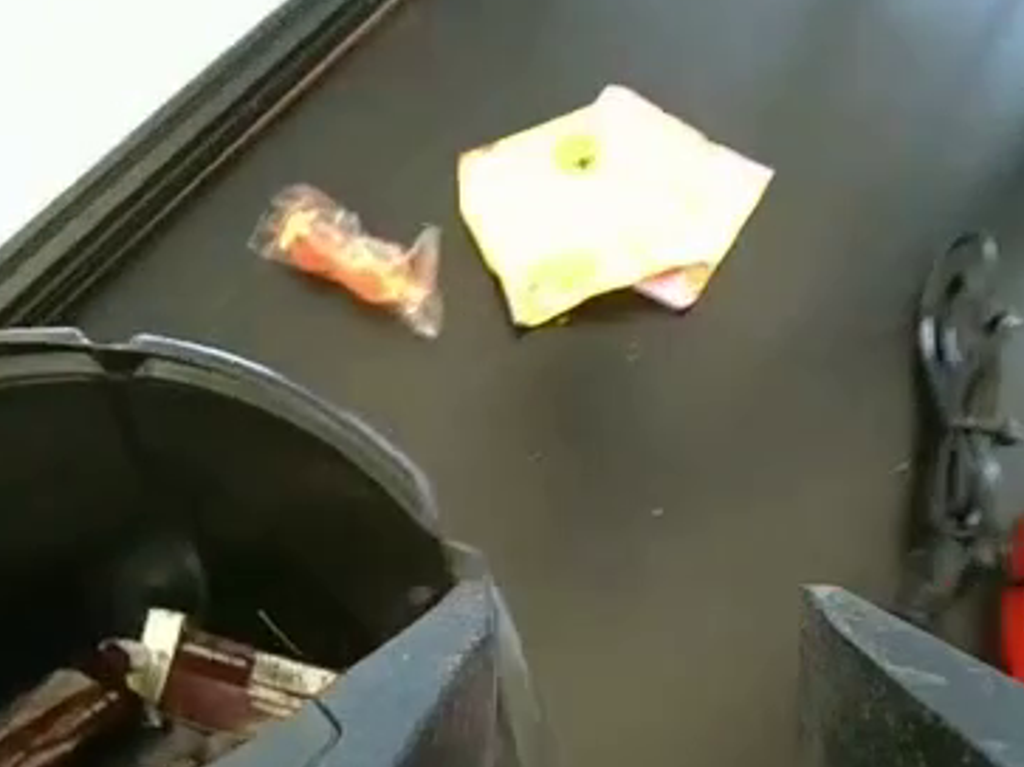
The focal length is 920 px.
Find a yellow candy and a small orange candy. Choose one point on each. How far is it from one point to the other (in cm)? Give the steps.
Yellow candy: pixel (613, 204), depth: about 34.9 cm
Small orange candy: pixel (354, 246), depth: about 34.0 cm
Offset across the image: about 9.9 cm
Depth offset = 34.9 - 34.0 = 0.9 cm
Straight-line distance = sqrt(offset across the image^2 + depth offset^2) = sqrt(9.9^2 + 0.9^2) = 9.9 cm
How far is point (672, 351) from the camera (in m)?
0.345
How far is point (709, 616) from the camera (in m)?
0.303
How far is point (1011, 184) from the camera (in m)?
0.404
